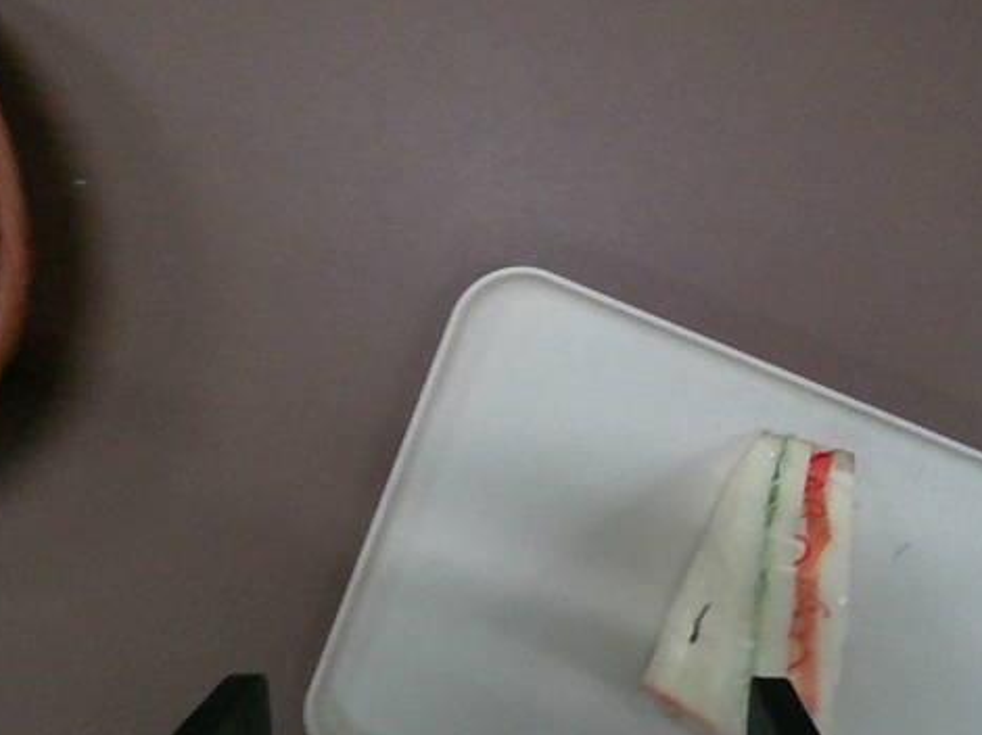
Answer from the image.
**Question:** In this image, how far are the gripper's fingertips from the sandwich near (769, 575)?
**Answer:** I estimate 24.6 cm.

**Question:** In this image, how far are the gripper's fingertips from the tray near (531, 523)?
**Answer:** I estimate 22.5 cm.

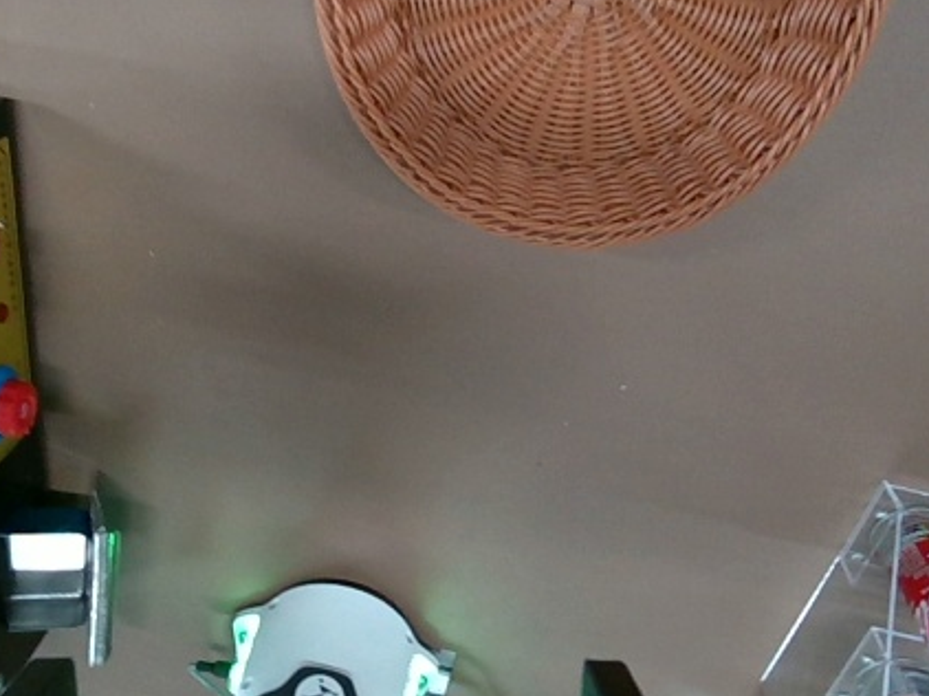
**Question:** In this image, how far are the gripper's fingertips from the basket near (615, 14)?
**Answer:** I estimate 44.1 cm.

